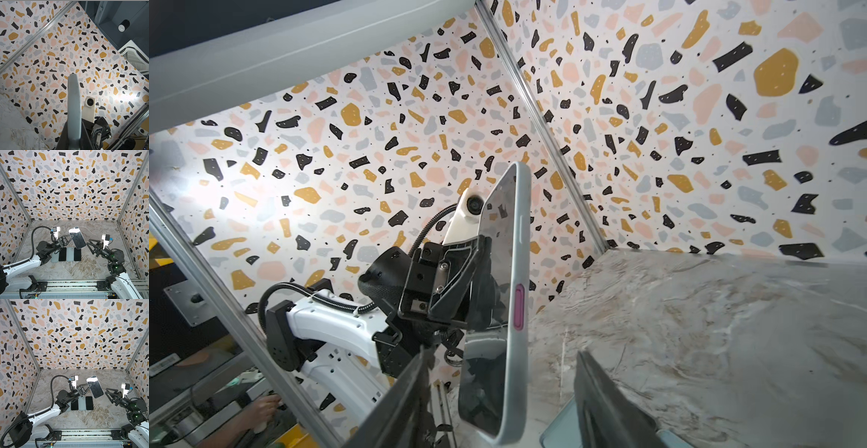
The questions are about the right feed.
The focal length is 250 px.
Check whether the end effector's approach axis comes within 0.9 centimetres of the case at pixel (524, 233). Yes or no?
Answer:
No
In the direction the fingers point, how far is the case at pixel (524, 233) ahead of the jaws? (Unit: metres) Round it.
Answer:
Looks like 0.06 metres.
